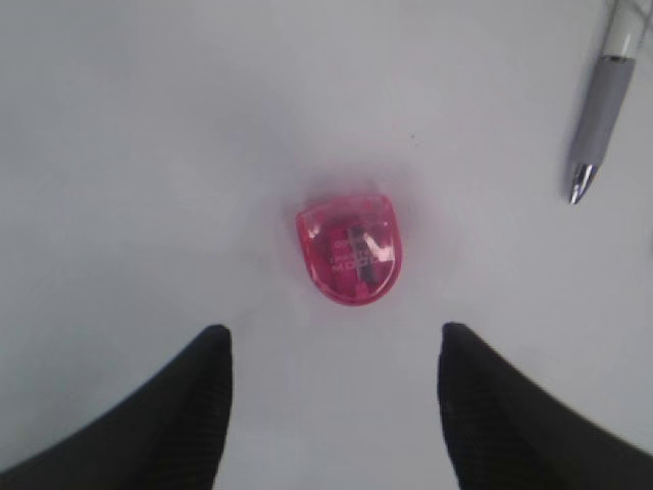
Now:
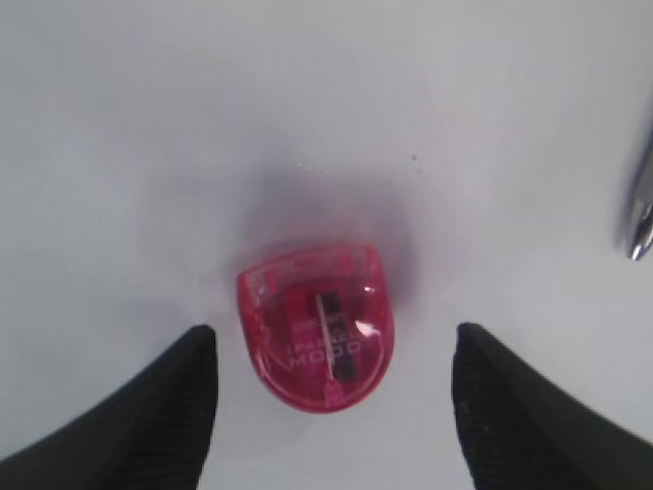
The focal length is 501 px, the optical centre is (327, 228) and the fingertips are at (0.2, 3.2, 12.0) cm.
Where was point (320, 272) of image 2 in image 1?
[350, 210]
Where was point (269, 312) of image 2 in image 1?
[318, 237]
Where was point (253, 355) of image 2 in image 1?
[309, 267]
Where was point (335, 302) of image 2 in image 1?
[360, 229]
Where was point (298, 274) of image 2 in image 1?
[336, 212]
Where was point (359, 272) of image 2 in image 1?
[377, 211]
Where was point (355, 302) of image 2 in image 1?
[374, 230]
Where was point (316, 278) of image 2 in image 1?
[348, 214]
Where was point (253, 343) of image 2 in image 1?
[308, 258]
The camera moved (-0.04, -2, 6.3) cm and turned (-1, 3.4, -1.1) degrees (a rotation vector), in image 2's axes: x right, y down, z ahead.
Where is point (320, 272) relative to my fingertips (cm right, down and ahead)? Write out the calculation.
Match in image 1: (350, 210)
Lens distortion: small
Corrected for the turn = (350, 210) rotated by (1, -3.4, 1.1) degrees = (321, 201)
Parallax in y = 201 − 272 = -71 px
Pixels from centre = 201 − 228 = -27 px
Depth = (focal length × move down − pixels from centre × move ahead) ÷ parallax = (501 × (-2) − (-27) × 6.3) ÷ (-71) = (-1002 − (-170.1)) ÷ (-71) = -831.9 ÷ (-71) = 11.7 cm
Right of the camera = (x − centre x) × depth ÷ focal length = (320 − 327) × 11.7 ÷ 501 = -0.2 cm
Down from the camera = (y − centre y) × depth ÷ focal length = (272 − 228) × 11.7 ÷ 501 = 1.0 cm
Offset = (right, down, depth) − fingertips = (-0.2, 1.0, 11.7) − (0.2, 3.2, 12.0) = (-0.4, -2.2, -0.3) cm
If I closed now, would that point be between the fingertips? no
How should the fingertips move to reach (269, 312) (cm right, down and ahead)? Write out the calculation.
Match in image 1: (318, 237)
Lens distortion: small
Corrected for the turn = (318, 237) rotated by (1, -3.4, 1.1) degrees = (288, 228)
Parallax in y = 228 − 312 = -84 px
Pixels from centre = 228 − 228 = 0 px
Depth = (focal length × move down − pixels from centre × move ahead) ÷ parallax = (501 × (-2) − 0 × 6.3) ÷ (-84) = (-1002 − 0) ÷ (-84) = -1002 ÷ (-84) = 11.9 cm
Right of the camera = (x − centre x) × depth ÷ focal length = (269 − 327) × 11.9 ÷ 501 = -1.4 cm
Down from the camera = (y − centre y) × depth ÷ focal length = (312 − 228) × 11.9 ÷ 501 = 2.0 cm
Offset = (right, down, depth) − fingertips = (-1.4, 2.0, 11.9) − (0.2, 3.2, 12.0) = (-1.6, -1.2, -0.1) cm
If I closed now, would that point be between the fingertips? maybe
